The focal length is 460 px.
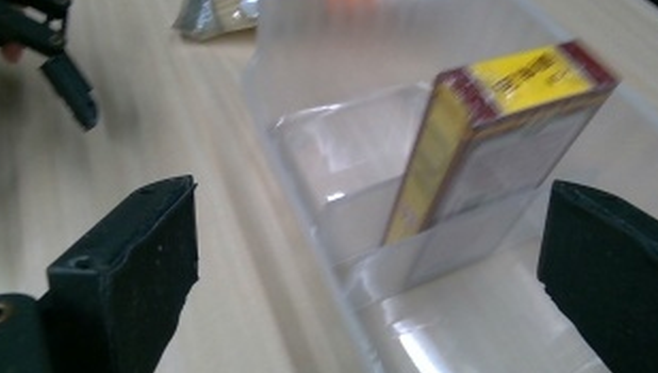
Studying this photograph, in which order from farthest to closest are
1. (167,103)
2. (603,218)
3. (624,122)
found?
(167,103)
(624,122)
(603,218)

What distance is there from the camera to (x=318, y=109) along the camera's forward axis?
0.305 m

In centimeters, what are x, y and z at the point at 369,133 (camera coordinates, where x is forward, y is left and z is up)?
(29.7, -2.6, 3.4)

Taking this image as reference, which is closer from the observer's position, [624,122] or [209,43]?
[624,122]

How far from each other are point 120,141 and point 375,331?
18.9cm

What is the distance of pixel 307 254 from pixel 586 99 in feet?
0.492

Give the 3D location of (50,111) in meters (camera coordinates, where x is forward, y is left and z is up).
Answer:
(0.292, 0.180, 0.048)

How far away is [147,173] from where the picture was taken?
0.887 ft

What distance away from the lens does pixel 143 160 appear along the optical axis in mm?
275

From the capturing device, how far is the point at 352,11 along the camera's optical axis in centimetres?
25.9

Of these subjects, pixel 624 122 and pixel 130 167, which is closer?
pixel 624 122

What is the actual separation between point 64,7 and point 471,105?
21.9cm

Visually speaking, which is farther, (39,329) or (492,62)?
(492,62)

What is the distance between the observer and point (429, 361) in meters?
0.220

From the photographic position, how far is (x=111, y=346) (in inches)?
2.50

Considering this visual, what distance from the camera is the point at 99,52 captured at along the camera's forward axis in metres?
0.327

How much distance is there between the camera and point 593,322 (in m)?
0.083

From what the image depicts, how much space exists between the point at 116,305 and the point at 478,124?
0.360ft

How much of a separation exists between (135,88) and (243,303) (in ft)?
0.565

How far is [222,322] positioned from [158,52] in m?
0.208

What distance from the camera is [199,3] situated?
34.3 cm

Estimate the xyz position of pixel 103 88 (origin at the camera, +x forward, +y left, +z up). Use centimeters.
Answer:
(30.8, 15.3, 6.6)

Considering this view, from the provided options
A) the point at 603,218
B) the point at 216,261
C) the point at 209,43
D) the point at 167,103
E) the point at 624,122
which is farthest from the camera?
the point at 209,43
